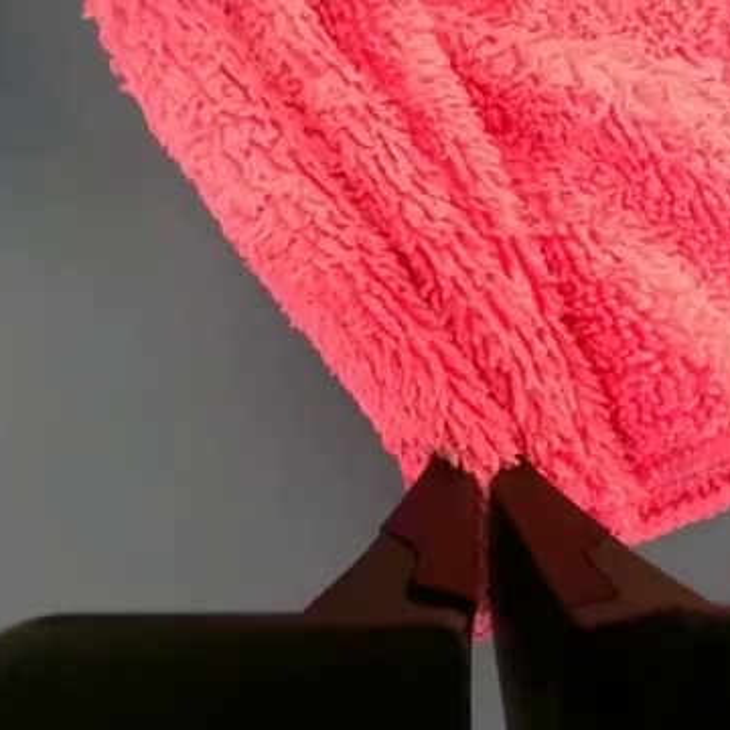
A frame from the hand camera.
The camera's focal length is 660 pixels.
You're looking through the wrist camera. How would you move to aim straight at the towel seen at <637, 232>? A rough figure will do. In its own frame, the gripper should go toward the towel seen at <637, 232> by 30 millimeters to the right and 38 millimeters up.
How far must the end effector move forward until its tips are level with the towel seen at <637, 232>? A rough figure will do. The approach-axis offset between the TCP and the towel seen at <637, 232> is 19 millimeters.
